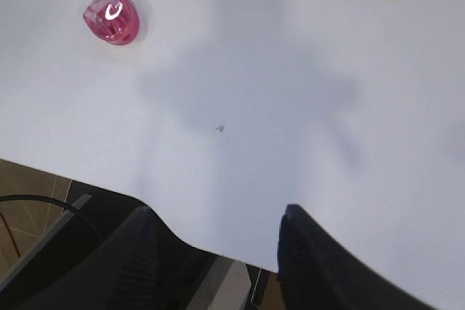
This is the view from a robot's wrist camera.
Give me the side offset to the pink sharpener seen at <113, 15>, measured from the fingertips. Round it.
I need to move sideways to line up with the pink sharpener seen at <113, 15>, and the move is 7cm to the left.
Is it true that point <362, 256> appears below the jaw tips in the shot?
Yes.
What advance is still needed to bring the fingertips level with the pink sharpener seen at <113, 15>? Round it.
Depth-wise, along the approach, the pink sharpener seen at <113, 15> lies in front of the fingers by 21cm.
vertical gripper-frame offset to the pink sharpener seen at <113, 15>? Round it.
In the gripper frame, the vertical correction needed to align with the pink sharpener seen at <113, 15> is 4cm up.
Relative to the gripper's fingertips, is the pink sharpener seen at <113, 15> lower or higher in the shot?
In the shot, the pink sharpener seen at <113, 15> appears higher than the gripper's fingertips.
